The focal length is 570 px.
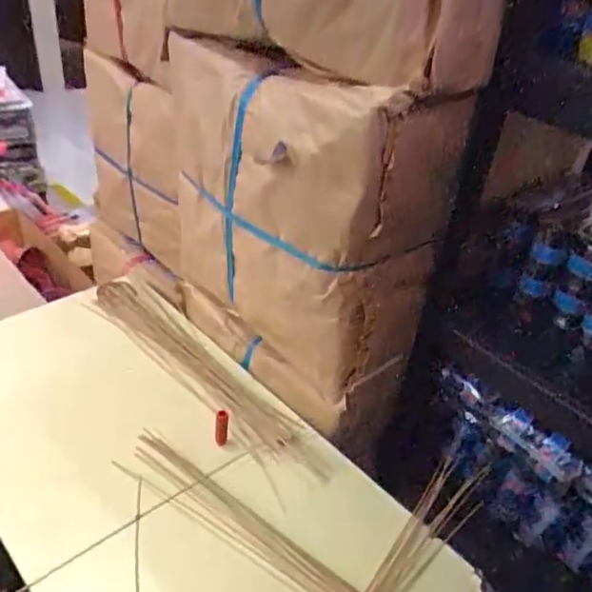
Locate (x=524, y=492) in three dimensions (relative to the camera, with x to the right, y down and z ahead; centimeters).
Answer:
(35.1, 30.1, 87.2)

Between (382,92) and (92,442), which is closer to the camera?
(382,92)

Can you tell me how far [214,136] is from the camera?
87.9 cm

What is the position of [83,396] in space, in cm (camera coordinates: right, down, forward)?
(-32.2, 15.2, 86.1)

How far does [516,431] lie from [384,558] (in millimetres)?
264

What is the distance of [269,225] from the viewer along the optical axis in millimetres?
724

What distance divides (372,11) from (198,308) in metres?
0.586

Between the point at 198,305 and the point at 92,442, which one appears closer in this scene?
the point at 92,442

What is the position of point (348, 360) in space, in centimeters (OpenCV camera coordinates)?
(7.0, 8.5, 75.5)

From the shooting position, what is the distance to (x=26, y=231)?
1514mm

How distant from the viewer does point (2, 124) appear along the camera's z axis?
219.7 centimetres

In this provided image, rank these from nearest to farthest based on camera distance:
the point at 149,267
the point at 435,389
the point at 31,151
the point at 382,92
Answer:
1. the point at 382,92
2. the point at 435,389
3. the point at 149,267
4. the point at 31,151

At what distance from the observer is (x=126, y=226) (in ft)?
3.988

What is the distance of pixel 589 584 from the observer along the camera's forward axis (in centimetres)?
84.3

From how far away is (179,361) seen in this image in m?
0.931

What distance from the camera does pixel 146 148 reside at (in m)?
1.123

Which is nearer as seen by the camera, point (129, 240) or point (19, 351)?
point (19, 351)

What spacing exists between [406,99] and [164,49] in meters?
0.433

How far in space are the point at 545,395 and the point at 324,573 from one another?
1.245ft

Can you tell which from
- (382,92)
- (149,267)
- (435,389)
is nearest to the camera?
(382,92)

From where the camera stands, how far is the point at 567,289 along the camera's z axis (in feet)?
2.560

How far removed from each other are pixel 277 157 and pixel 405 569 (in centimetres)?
50.5

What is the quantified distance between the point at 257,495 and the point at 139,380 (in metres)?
0.272
